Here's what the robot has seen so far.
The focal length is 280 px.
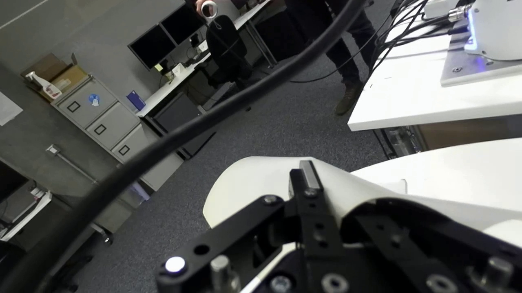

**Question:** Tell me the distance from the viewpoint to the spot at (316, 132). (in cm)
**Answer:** 205 centimeters

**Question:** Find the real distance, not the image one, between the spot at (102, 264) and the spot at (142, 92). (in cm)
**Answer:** 191 centimeters

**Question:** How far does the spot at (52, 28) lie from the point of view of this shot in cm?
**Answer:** 281 centimeters

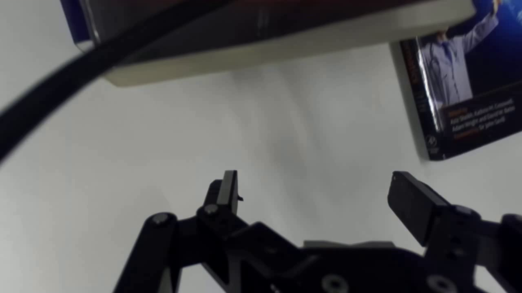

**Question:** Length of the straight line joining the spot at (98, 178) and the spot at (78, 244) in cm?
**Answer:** 4 centimeters

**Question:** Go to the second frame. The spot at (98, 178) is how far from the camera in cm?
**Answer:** 18 centimeters

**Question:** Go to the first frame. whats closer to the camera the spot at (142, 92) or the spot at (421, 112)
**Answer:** the spot at (421, 112)

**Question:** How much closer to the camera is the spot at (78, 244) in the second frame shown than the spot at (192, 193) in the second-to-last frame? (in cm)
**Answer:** 241 centimeters

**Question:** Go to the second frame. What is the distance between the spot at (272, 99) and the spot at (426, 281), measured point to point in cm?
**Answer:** 16 centimeters

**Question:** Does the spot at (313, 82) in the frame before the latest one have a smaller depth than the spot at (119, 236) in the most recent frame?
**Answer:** no

